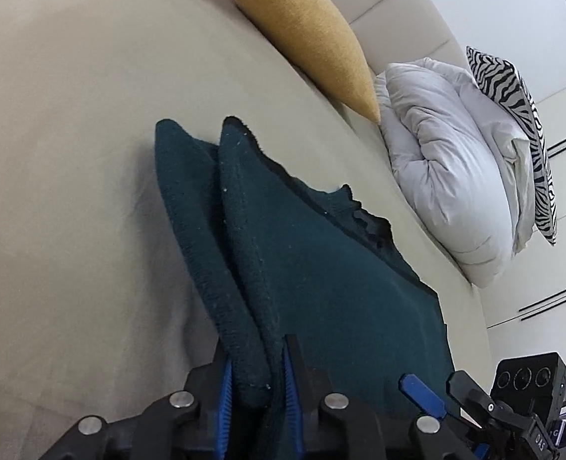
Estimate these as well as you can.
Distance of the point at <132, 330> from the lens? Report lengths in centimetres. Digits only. 10.8
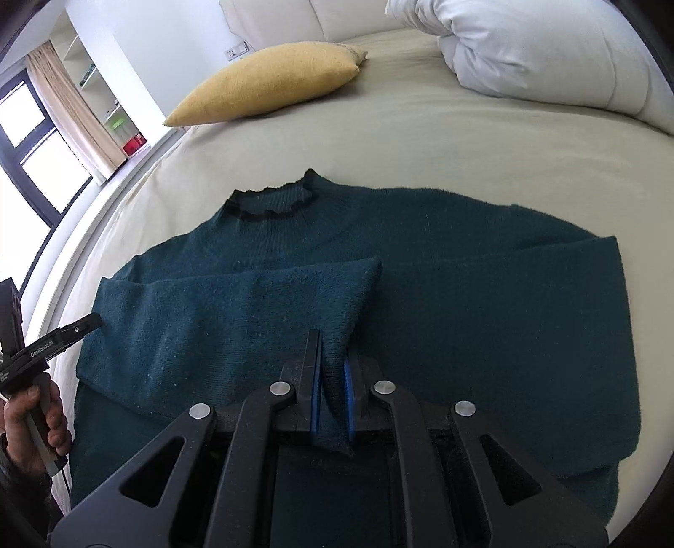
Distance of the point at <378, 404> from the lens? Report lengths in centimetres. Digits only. 7.5
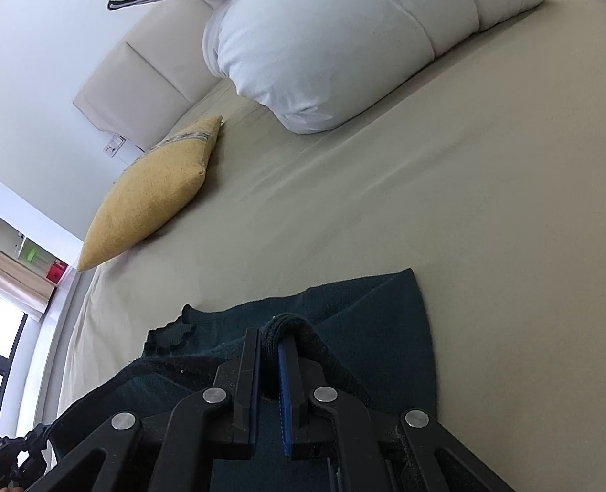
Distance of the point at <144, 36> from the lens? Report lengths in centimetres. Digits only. 103.6
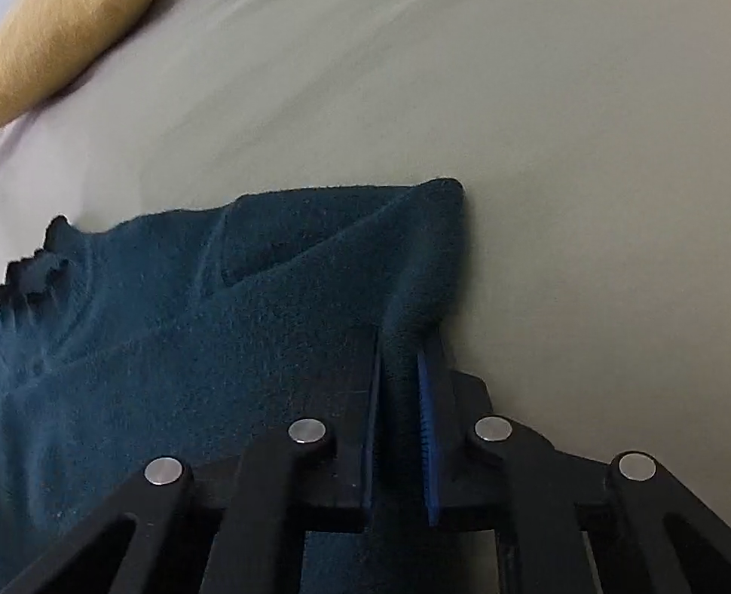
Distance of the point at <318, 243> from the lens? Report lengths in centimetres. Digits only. 15.2
